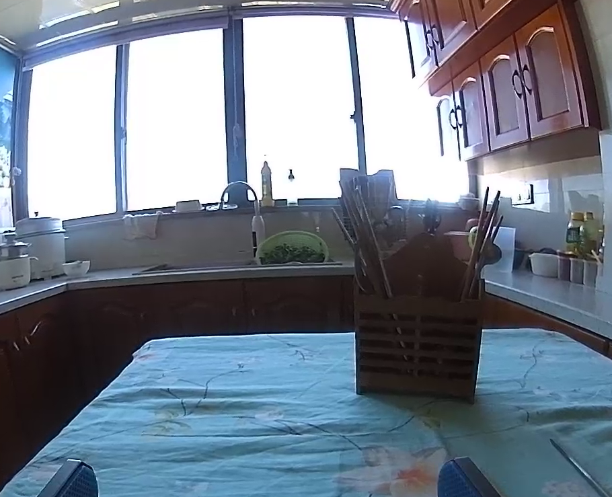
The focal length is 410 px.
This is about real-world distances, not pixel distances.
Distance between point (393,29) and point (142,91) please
1.49 meters
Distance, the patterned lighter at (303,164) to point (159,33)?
This photo doesn't show any patterned lighter.
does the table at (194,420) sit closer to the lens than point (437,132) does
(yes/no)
yes
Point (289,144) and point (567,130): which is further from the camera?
point (289,144)
